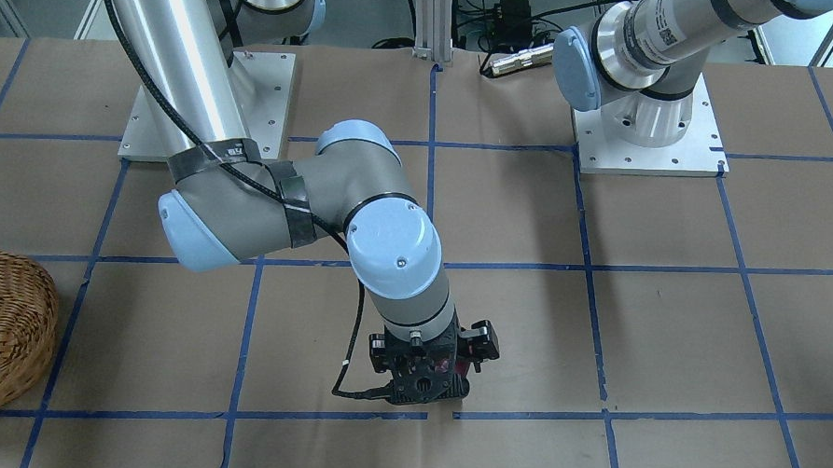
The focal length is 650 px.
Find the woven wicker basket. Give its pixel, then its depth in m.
(1, 309), 0.885 m
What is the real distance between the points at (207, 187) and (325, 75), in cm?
67.7
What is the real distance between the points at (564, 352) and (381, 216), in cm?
43.3
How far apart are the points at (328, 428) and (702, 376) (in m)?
0.512
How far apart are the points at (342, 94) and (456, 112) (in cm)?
20.5
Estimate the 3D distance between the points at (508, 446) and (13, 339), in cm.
67.0
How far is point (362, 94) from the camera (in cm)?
114.7
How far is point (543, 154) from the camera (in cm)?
108.8
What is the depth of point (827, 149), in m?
1.135
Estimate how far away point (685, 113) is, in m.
1.088
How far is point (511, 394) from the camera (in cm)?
87.0
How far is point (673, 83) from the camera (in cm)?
100.0
